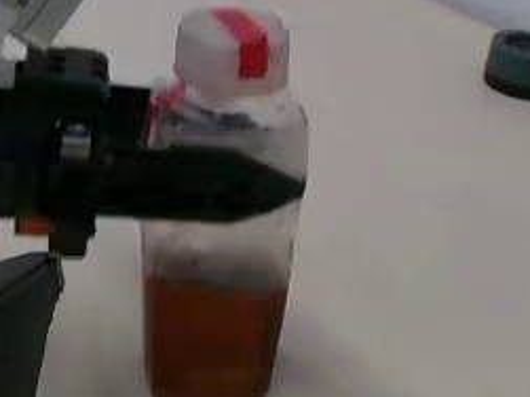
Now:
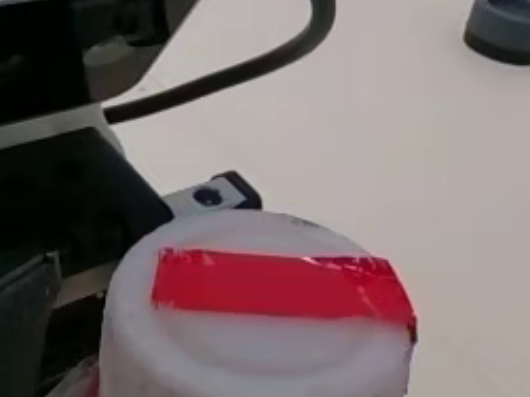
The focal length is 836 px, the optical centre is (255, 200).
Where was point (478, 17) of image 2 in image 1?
[495, 57]
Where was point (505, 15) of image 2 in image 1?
[521, 54]
